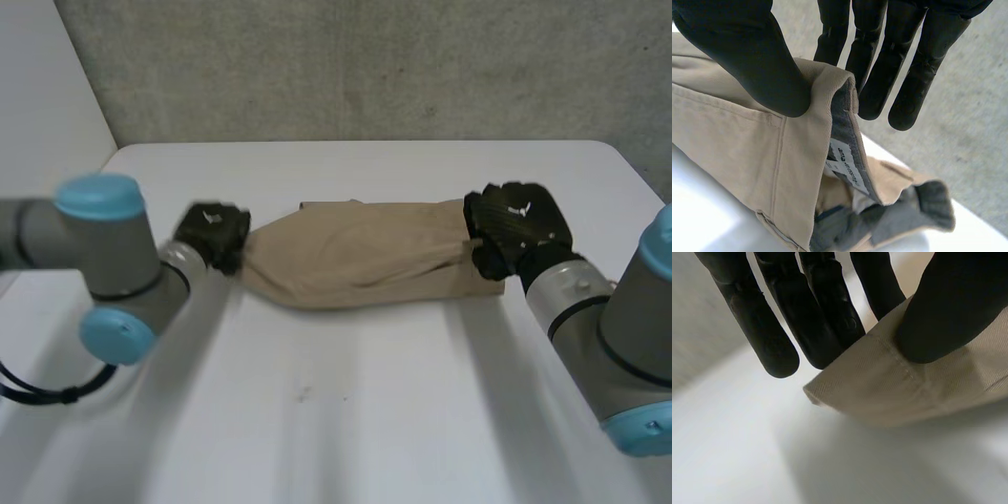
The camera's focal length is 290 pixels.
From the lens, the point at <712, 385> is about 18.0 inches away.
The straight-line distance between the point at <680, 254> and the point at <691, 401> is 9.9 inches.
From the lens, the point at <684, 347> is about 20.7 inches away.
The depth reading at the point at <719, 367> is 20.6 inches.
